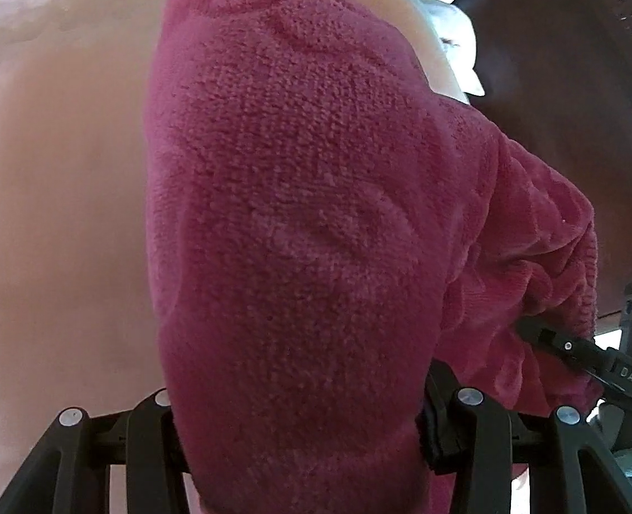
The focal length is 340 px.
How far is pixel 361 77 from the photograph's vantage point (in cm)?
7.3

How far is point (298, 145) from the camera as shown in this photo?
69 millimetres

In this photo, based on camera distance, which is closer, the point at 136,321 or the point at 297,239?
the point at 297,239

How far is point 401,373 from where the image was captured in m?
0.076

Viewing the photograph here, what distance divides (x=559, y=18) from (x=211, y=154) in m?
0.860

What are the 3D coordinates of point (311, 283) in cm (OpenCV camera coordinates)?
(-0.1, 0.5, 6.9)

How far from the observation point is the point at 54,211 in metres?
0.170

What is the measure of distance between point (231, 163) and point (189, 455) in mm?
68

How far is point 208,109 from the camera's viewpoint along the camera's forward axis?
2.64 inches

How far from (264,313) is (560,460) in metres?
0.078

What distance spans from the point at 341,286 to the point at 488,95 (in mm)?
840

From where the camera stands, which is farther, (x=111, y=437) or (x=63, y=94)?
(x=63, y=94)

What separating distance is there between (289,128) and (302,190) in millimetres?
14

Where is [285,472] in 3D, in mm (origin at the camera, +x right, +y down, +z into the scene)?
(-7, 48, 66)

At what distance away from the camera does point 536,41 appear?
54.7 cm

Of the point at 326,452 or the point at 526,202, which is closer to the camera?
the point at 326,452

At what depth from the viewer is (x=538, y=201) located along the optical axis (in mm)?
156

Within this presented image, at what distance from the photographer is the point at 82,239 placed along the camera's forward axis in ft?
0.588

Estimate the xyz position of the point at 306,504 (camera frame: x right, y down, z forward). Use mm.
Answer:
(-2, 57, 65)

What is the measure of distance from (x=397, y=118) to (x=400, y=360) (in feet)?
0.187

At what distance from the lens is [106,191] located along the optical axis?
19.7 centimetres
